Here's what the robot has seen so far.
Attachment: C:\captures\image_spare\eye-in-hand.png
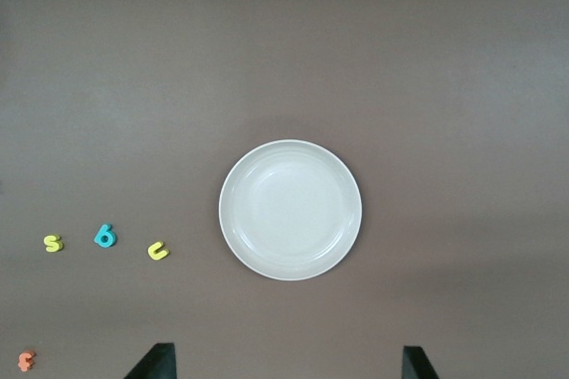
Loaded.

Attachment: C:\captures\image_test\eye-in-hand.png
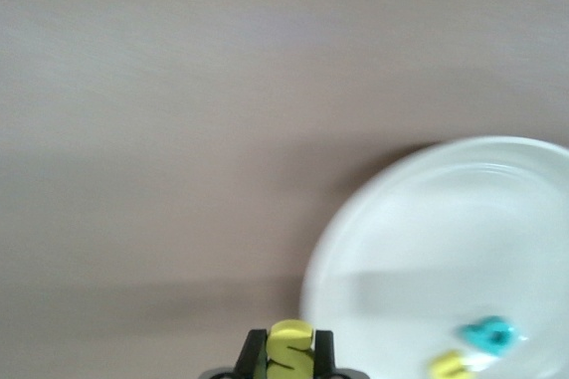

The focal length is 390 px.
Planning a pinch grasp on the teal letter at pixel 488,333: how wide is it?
3.0cm
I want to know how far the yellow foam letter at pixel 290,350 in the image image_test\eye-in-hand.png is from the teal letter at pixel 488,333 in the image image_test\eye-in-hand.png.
16.0cm
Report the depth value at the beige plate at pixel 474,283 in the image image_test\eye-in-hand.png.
24.0cm
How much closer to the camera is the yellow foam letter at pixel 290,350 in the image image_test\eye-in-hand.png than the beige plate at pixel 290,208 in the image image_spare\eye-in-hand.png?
40.9cm
